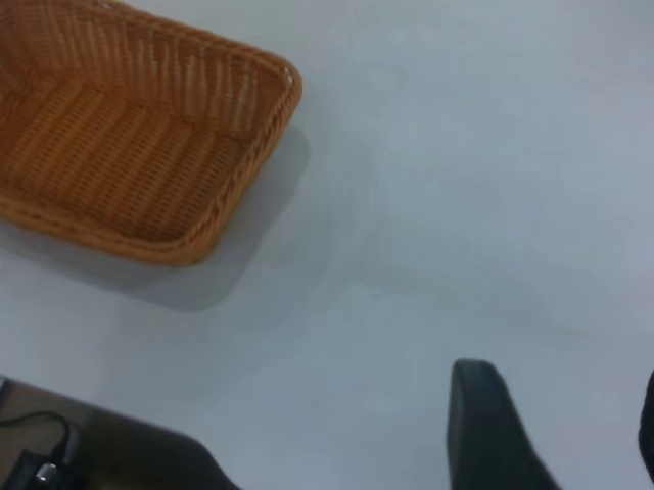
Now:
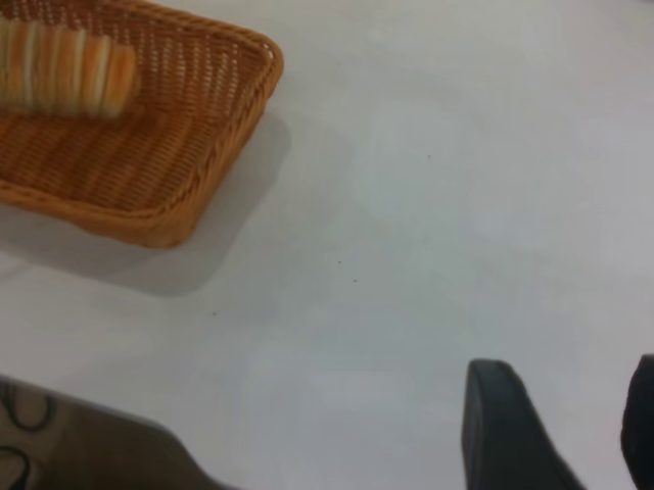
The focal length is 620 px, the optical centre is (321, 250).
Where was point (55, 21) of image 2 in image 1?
[82, 35]
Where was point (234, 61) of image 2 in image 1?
[255, 81]
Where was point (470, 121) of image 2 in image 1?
[490, 136]
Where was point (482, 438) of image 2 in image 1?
on the gripper
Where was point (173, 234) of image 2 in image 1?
[194, 256]
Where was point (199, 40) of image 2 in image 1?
[221, 60]
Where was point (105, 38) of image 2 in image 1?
[130, 53]
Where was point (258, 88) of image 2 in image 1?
[276, 115]
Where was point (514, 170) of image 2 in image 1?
[531, 189]
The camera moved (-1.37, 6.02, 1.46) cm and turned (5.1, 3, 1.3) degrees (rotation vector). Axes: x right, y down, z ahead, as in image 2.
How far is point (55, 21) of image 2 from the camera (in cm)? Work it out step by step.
In image 1: (82, 35)
Lens distortion: small
Without the rotation = (82, 35) rotated by (-5.1, -3, -1.3) degrees = (47, 97)
Shift in y = 97 - 21 = 76 px
Pixels from centre = 97 - 250 = -153 px
Depth = (focal length × move down - pixels from centre × move ahead) / shift = (620 × 6.02 - (-153) × 1.46) / 76 = (3732.4 - (-223.38)) / 76 = 3955.78 / 76 = 52.0 cm
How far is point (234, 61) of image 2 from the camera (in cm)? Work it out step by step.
In image 1: (255, 81)
Lens distortion: small
Without the rotation = (255, 81) rotated by (-5.1, -3, -1.3) degrees = (220, 140)
Shift in y = 140 - 61 = 79 px
Pixels from centre = 140 - 250 = -110 px
Depth = (focal length × move down - pixels from centre × move ahead) / shift = (620 × 6.02 - (-110) × 1.46) / 79 = (3732.4 - (-160.6)) / 79 = 3893 / 79 = 49.3 cm
